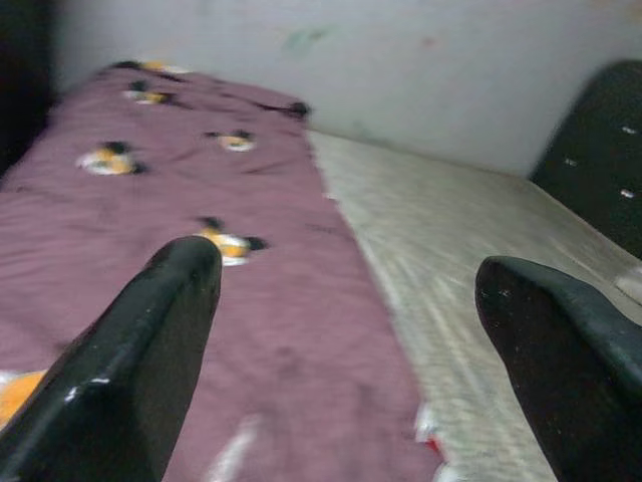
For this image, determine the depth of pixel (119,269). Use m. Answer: Approx. 0.583 metres
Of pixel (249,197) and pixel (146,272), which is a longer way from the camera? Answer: Pixel (249,197)
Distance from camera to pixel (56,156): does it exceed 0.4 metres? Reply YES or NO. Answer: YES
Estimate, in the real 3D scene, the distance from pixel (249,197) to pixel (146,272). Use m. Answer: Approx. 0.799 metres
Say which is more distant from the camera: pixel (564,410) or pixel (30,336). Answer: Pixel (30,336)
